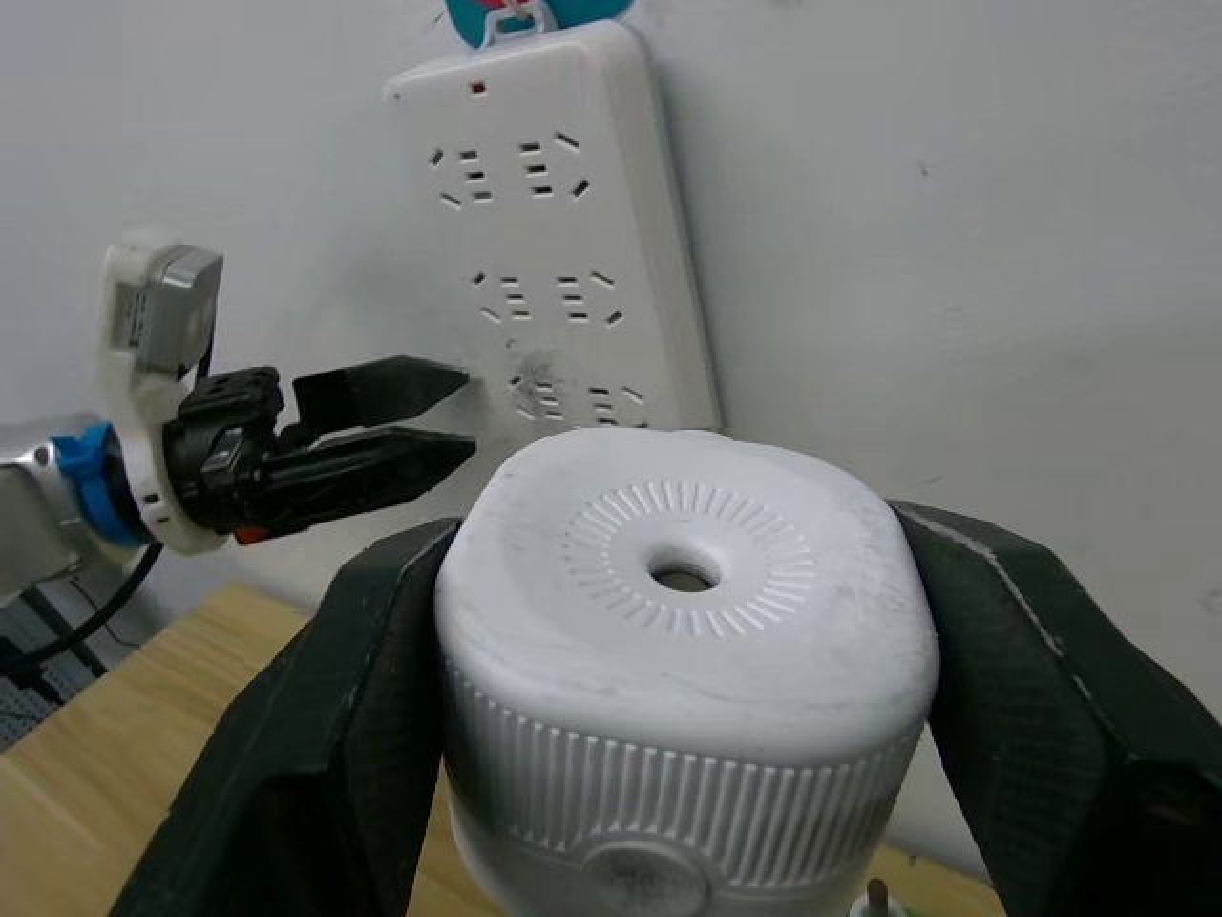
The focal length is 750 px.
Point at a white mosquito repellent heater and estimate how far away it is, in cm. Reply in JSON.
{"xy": [690, 644], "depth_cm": 7.4}
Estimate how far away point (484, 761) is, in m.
0.075
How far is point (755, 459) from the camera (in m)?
0.108
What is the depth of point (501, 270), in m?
0.249
